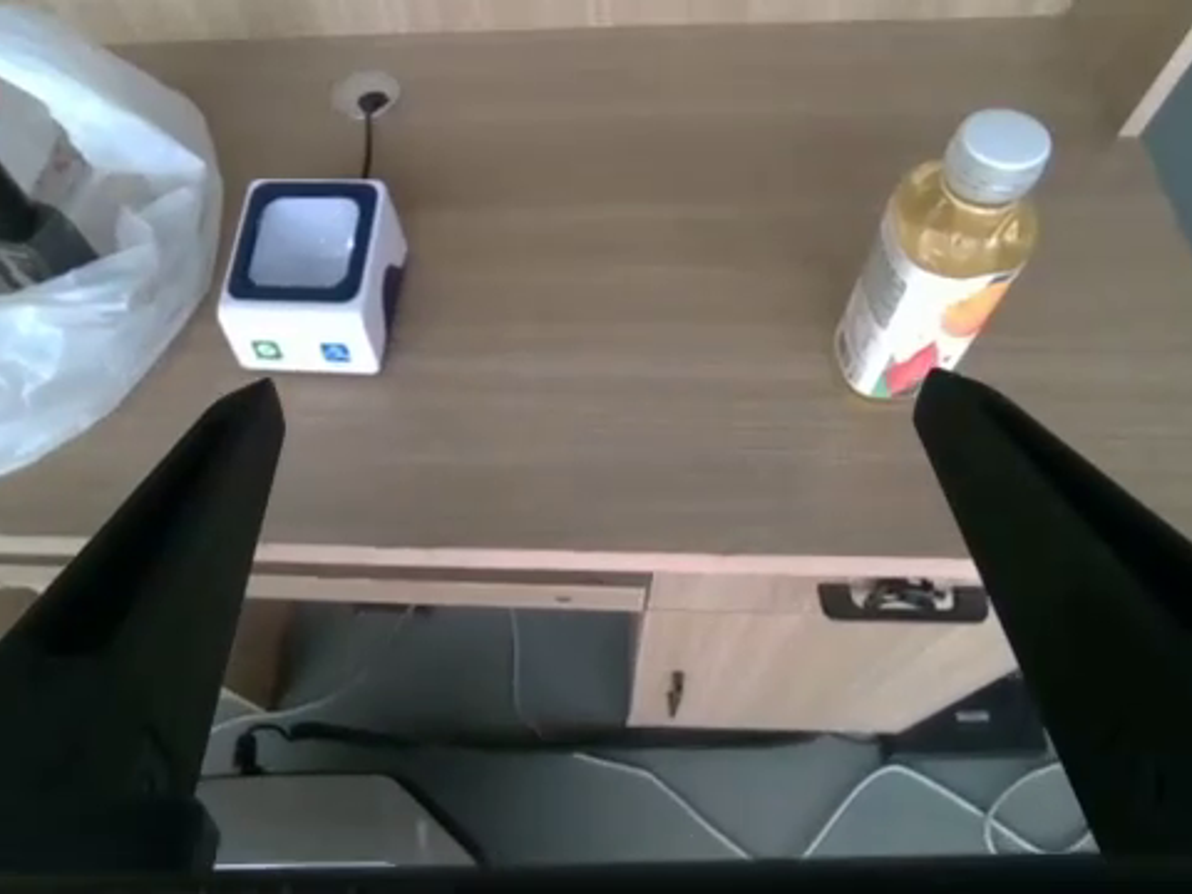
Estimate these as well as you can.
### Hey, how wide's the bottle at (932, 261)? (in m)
0.068 m

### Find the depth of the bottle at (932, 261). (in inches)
Estimated at 15.4 in.

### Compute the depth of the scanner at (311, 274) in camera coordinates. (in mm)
501 mm or so.

